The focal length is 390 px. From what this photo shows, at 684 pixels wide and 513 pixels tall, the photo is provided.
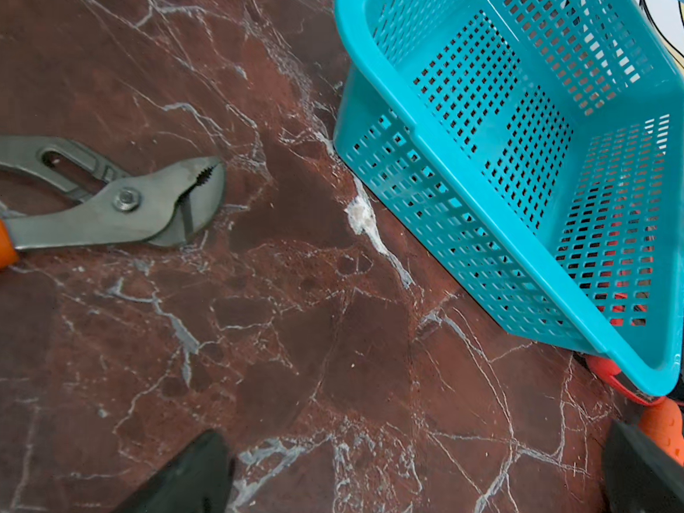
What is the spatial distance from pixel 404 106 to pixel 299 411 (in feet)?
0.500

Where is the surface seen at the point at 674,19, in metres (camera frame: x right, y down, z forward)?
(0.439, -0.294, 0.423)

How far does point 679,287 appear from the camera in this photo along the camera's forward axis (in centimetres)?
21.2

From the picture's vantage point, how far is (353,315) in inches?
9.50

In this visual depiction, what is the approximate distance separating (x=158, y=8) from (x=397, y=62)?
0.507 feet

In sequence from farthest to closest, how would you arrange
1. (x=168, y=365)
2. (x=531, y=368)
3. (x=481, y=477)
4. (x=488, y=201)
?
(x=531, y=368), (x=481, y=477), (x=168, y=365), (x=488, y=201)

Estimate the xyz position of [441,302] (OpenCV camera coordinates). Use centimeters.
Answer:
(7.1, 3.0, 27.0)

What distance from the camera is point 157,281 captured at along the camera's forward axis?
0.673 ft

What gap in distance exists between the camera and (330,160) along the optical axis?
0.259 m

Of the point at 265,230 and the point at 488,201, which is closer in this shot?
the point at 488,201

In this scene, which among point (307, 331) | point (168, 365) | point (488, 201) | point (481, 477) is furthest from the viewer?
point (481, 477)

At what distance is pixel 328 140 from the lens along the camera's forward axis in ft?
0.859

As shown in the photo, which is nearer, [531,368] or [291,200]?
[291,200]

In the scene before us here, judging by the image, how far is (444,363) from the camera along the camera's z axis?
0.259 metres

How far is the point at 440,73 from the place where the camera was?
0.324 m

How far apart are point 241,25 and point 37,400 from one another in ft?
0.684

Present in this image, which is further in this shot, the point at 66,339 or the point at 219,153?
the point at 219,153

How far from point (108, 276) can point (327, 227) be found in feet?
0.353

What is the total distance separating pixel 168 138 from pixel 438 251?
6.62 inches

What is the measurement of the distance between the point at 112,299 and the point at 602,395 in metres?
0.365

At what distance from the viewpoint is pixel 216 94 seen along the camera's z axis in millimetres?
238

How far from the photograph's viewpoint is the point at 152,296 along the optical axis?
202 mm

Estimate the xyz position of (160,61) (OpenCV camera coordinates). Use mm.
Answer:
(-96, -100, 229)
